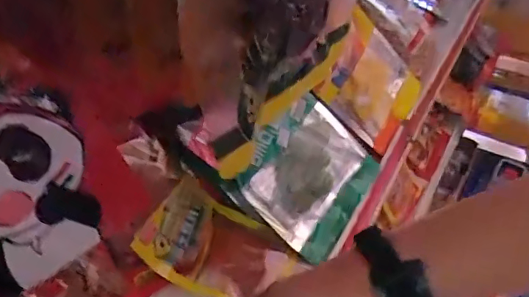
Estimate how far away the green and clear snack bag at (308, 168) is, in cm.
59.3
